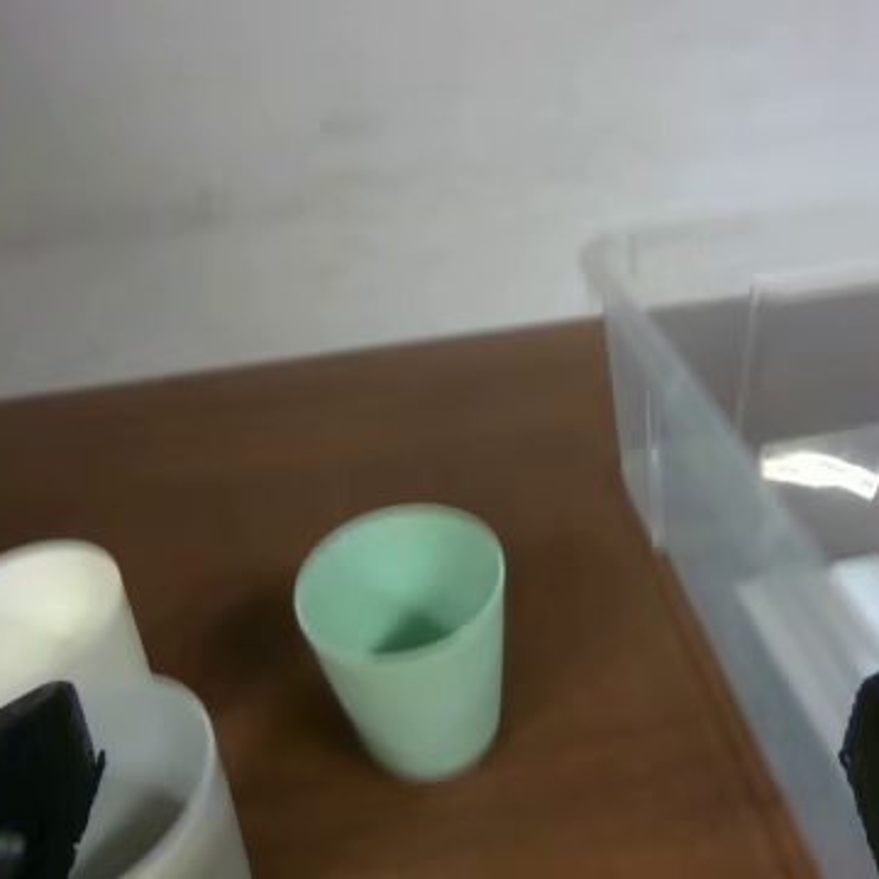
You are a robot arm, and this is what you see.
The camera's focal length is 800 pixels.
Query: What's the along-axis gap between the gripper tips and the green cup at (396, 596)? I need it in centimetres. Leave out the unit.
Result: 20.2
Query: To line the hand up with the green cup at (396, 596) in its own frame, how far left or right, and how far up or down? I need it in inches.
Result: 1.3 left / 5.3 down
